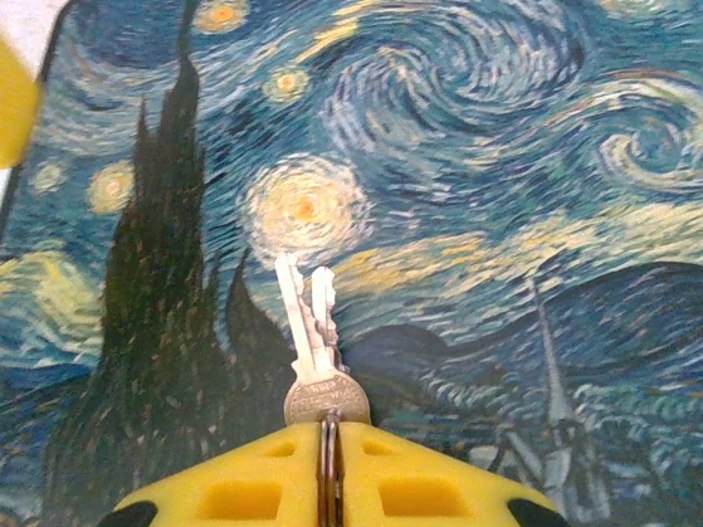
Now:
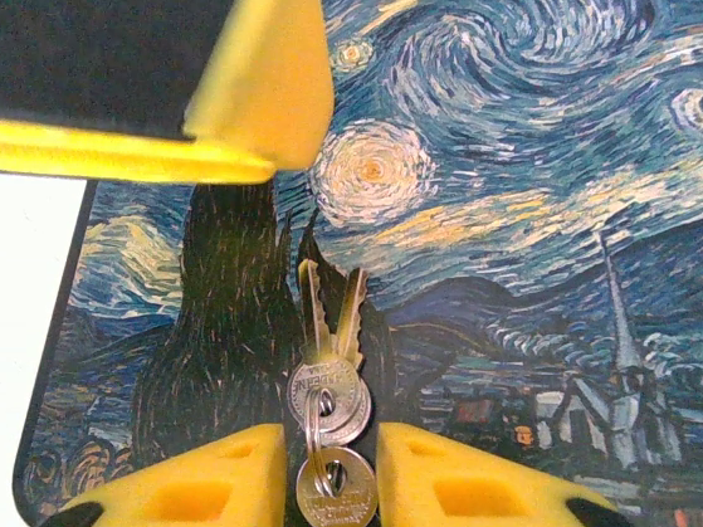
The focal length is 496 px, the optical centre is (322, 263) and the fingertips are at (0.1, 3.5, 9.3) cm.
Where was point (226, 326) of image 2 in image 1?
[150, 376]
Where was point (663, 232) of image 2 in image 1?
[592, 279]
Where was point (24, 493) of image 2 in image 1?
out of view
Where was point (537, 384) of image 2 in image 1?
[471, 438]
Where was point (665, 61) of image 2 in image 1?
[594, 104]
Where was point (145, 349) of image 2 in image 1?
[58, 402]
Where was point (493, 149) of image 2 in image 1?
[428, 189]
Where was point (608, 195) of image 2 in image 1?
[540, 241]
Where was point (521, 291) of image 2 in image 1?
[455, 340]
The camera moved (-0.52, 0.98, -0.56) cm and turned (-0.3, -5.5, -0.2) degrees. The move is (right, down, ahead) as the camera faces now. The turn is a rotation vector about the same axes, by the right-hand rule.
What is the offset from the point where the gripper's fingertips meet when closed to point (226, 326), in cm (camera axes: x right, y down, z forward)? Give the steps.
In image 1: (150, 376)
Lens distortion: small
Corrected for the turn = (150, 376) rotated by (0.3, 5.5, 0.2) degrees = (202, 370)
Parallax in y = 370 - 326 = 44 px
Pixels from centre = 370 - 263 = 107 px
Depth = (focal length * move down - pixels from centre * move ahead) / parallax = (496 * 0.98 - 107 * (-0.56)) / 44 = (486.08 - (-59.92)) / 44 = 546 / 44 = 12.4 cm
Right of the camera = (x - centre x) * depth / focal length = (226 - 322) * 12.4 / 496 = -2.4 cm
Down from the camera = (y - centre y) * depth / focal length = (326 - 263) * 12.4 / 496 = 1.6 cm
From the fingertips = (right, down, depth) - fingertips = (-2.4, 1.6, 12.4) - (0.1, 3.5, 9.3) = (-2.5, -1.9, 3.1) cm
Between the fingers? no
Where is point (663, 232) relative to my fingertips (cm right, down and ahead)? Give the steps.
In image 1: (592, 279)
Lens distortion: small
Corrected for the turn = (592, 279) rotated by (0.3, 5.5, 0.2) degrees = (657, 278)
Parallax in y = 278 - 232 = 46 px
Pixels from centre = 278 - 263 = 15 px
Depth = (focal length * move down - pixels from centre * move ahead) / parallax = (496 * 0.98 - 15 * (-0.56)) / 46 = (486.08 - (-8.4)) / 46 = 494.48 / 46 = 10.7 cm
Right of the camera = (x - centre x) * depth / focal length = (663 - 322) * 10.7 / 496 = 7.4 cm
Down from the camera = (y - centre y) * depth / focal length = (232 - 263) * 10.7 / 496 = -0.7 cm
From the fingertips = (right, down, depth) - fingertips = (7.4, -0.7, 10.7) - (0.1, 3.5, 9.3) = (7.3, -4.2, 1.4) cm
Between the fingers? no
